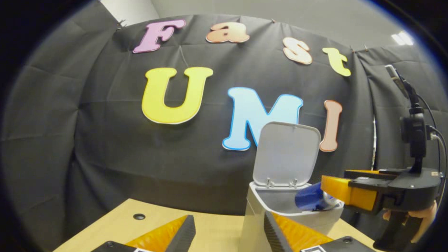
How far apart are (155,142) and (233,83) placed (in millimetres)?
501

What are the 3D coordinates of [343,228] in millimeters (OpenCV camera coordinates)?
(626, 559, 419)

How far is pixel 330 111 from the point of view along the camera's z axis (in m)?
0.687

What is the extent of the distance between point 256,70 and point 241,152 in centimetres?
48.3

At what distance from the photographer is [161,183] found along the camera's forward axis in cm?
67.7

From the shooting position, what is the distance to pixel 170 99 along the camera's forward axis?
72.8cm

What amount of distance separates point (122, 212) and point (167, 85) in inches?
29.94

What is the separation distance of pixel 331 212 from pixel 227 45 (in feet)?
3.058

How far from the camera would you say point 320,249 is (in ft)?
0.153

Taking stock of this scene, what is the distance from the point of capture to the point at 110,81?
2.408 ft

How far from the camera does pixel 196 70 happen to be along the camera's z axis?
0.728 meters

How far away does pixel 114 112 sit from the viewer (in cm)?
70.9

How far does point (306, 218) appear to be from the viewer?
0.215 m

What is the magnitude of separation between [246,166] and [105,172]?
2.740ft

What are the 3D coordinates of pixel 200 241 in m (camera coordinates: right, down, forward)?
(-0.095, 0.484, 0.409)

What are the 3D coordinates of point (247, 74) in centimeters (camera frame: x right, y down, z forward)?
(11.7, -30.5, 74.1)

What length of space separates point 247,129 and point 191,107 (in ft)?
0.941

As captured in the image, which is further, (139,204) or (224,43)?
(224,43)

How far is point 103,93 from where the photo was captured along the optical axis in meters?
0.725
